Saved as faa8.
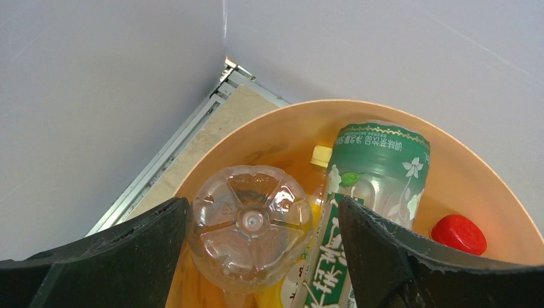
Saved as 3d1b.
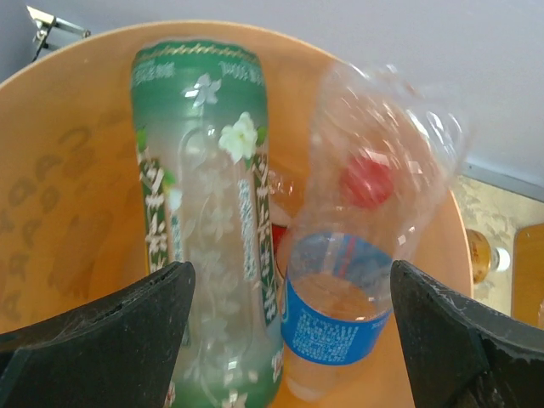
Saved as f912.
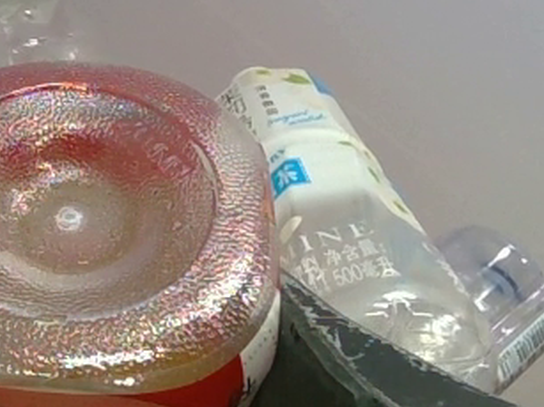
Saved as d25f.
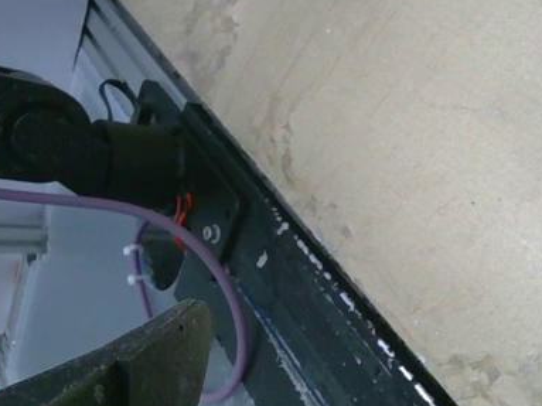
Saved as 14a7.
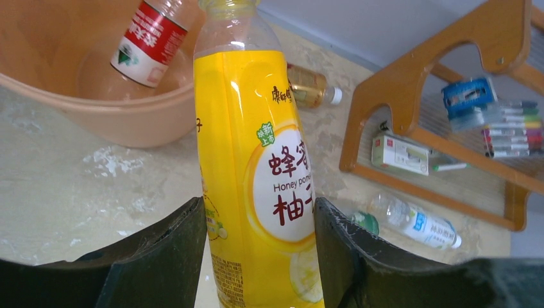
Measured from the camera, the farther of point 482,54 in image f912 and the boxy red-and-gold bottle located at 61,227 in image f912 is point 482,54 in image f912.
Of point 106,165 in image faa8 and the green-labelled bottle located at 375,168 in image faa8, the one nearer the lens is the green-labelled bottle located at 375,168 in image faa8.
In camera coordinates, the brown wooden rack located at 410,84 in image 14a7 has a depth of 417 millimeters.
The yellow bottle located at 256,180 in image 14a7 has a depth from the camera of 121 millimeters.
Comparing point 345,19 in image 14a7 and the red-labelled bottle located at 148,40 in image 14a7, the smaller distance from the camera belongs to the red-labelled bottle located at 148,40 in image 14a7.
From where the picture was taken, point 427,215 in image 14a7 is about 518 millimeters away.
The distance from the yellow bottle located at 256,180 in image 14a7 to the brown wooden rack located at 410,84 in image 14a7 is 385 millimeters.
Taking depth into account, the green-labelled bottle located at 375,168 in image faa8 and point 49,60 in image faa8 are 243 millimeters apart.
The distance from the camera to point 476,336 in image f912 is 241 millimeters.
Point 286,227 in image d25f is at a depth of 386 millimeters.
